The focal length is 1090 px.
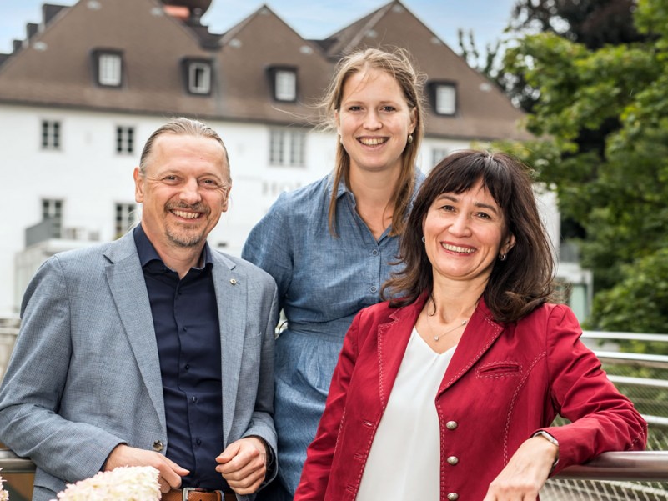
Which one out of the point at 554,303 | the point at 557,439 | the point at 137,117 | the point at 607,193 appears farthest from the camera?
the point at 137,117

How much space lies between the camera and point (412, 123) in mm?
4061

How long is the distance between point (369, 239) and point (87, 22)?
3792 centimetres

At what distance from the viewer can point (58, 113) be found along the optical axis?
37.8 m

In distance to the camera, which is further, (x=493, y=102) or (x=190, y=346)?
(x=493, y=102)

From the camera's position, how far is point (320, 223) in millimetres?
4066

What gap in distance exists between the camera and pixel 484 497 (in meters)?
2.75

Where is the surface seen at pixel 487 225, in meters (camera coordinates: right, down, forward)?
(0.42, -0.07, 3.00)

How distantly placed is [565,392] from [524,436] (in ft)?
0.51

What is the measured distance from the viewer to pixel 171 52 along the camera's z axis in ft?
131

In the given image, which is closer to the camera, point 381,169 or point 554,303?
point 554,303

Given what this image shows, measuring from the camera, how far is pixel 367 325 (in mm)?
3128

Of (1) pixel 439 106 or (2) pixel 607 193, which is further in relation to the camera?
(1) pixel 439 106

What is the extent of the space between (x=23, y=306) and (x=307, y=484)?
1.13 m

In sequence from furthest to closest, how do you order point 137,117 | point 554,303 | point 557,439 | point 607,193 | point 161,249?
point 137,117 → point 607,193 → point 161,249 → point 554,303 → point 557,439

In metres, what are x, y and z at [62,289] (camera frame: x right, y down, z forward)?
(-0.85, 0.12, 3.41)

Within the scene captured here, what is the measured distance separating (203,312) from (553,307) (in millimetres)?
1251

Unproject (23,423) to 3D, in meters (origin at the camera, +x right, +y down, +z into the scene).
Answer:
(-0.93, 0.52, 3.29)

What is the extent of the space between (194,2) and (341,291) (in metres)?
43.9

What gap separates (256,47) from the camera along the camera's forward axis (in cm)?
4079

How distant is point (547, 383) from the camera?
9.10 ft

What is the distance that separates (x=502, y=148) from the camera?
579 inches

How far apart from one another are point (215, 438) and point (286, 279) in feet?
2.58
